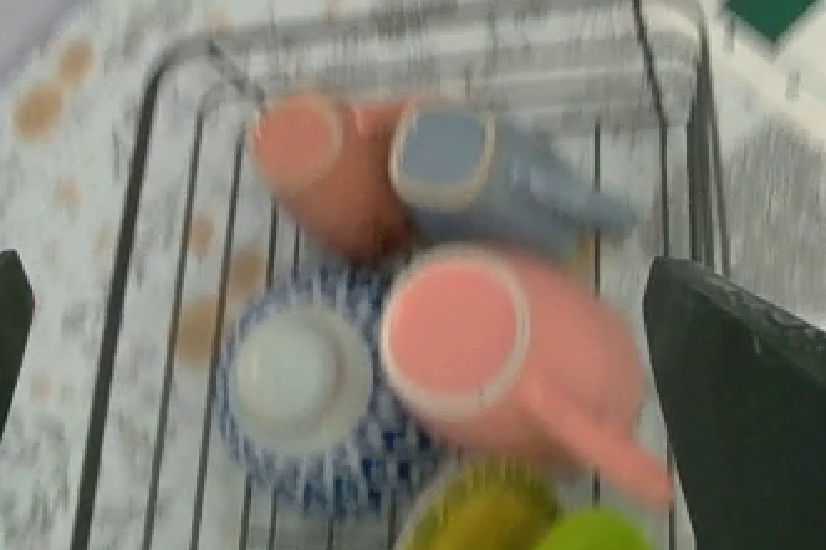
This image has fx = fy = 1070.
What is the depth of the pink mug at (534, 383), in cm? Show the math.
True span ≈ 6.7 cm
Edge pixels: (513, 453), (568, 274)
Span in the image = √((568 - 513)² + (453 - 274)²) = 187 px
Distance from the camera = focal length × true span / span in the image = 1070 × 6.7 / 187 = 38.3 cm
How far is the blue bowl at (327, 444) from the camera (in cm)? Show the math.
True span ≈ 10.4 cm
Edge pixels: (286, 282), (351, 517)
Span in the image = √((351 - 286)² + (517 - 282)²) = 244 px
Distance from the camera = focal length × true span / span in the image = 1070 × 10.4 / 244 = 45.6 cm
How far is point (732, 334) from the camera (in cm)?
11.4
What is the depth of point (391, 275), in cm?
50.1
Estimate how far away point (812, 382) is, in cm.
9.5
